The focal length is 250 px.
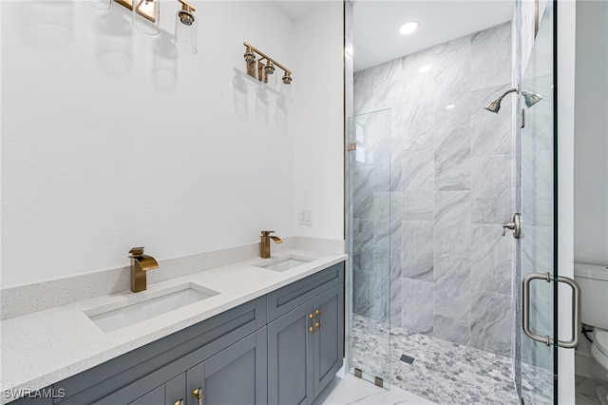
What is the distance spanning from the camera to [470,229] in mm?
2209

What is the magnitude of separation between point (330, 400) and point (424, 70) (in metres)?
2.84

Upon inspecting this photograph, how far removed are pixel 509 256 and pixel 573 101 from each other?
5.36 ft

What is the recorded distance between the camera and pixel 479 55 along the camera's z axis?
2174 millimetres

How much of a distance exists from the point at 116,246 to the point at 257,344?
0.75m

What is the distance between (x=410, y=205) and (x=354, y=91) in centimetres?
144

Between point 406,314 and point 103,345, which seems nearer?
point 103,345

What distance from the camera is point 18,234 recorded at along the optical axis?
865 mm

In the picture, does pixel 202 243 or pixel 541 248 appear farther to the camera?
pixel 202 243

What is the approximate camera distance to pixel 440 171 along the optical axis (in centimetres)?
234

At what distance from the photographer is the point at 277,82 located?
195cm

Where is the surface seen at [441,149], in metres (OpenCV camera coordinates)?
(1.27, -0.49, 2.34)

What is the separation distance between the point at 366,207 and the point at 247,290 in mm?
1136

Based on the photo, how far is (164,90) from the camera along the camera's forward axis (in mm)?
1280

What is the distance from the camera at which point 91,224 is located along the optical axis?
3.37 ft

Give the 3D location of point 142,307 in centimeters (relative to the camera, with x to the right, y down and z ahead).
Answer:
(-68, 44, 107)

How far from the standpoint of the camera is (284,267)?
1.78 meters

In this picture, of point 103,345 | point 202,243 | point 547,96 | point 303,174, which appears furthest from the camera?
point 303,174

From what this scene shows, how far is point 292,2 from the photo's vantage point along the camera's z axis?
1.94 metres

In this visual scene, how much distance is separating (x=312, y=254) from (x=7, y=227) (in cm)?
149

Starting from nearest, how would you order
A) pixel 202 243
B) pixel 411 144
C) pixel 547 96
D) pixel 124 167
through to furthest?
pixel 547 96 < pixel 124 167 < pixel 202 243 < pixel 411 144

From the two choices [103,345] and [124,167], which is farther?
[124,167]

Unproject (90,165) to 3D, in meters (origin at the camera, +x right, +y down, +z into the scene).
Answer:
(-0.86, -0.15, 1.03)
